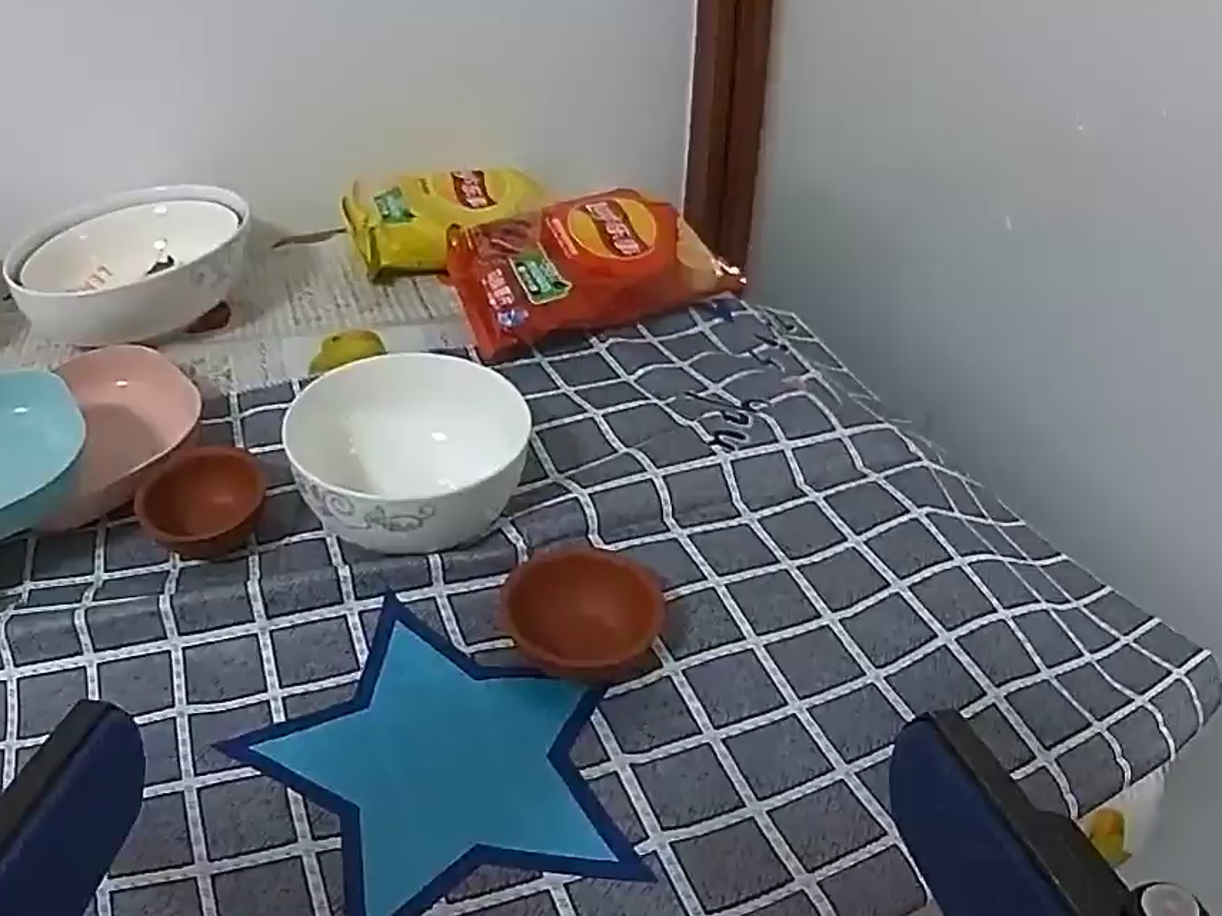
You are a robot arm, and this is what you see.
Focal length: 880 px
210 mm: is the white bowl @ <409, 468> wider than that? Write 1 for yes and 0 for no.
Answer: 0
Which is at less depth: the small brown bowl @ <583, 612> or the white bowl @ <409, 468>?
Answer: I'd say the small brown bowl.
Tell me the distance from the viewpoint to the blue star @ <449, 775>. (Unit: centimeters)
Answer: 33.8 cm from the camera.
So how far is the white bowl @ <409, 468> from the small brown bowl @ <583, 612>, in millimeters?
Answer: Around 131 mm, point to point.
